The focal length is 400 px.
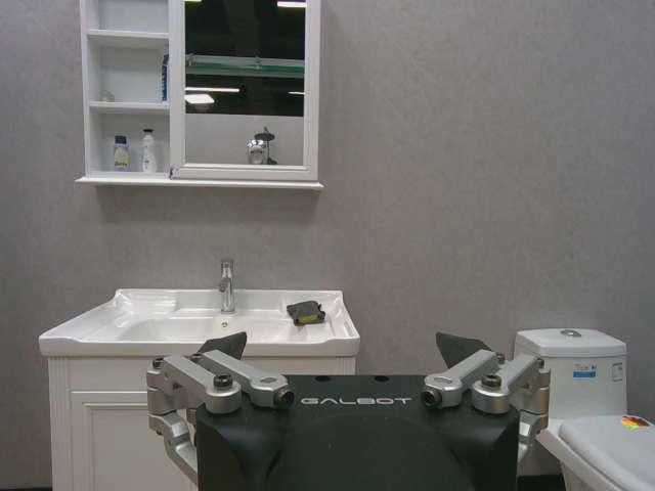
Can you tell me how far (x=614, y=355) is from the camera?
119.1 centimetres

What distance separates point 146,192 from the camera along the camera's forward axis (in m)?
1.30

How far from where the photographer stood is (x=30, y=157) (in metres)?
1.27

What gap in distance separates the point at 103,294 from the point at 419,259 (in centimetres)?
101.3

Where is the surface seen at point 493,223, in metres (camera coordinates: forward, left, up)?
(0.936, -0.402, 0.060)

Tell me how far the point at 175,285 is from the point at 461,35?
106.3 cm

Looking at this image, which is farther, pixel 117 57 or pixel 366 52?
pixel 117 57

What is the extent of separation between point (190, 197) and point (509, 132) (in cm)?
91.8

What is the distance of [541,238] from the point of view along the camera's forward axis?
0.95m

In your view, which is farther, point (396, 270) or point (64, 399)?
point (396, 270)

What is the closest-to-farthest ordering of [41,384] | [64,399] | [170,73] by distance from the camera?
[64,399], [41,384], [170,73]

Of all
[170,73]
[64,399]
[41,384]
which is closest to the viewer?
[64,399]

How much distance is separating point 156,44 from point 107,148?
36.4 centimetres

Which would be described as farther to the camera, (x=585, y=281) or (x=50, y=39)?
(x=50, y=39)

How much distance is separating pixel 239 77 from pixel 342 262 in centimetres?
50.8

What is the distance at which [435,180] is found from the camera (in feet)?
3.22

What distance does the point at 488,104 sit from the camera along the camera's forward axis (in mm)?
897

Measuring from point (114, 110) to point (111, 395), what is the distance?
0.90m

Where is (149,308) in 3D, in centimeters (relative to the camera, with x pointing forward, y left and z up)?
(124.3, 53.8, -18.6)

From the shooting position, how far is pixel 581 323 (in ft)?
4.37

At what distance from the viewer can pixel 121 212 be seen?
1.27 m

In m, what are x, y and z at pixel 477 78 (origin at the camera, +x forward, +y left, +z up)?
(0.887, -0.345, 0.381)

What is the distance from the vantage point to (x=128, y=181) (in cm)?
124.1
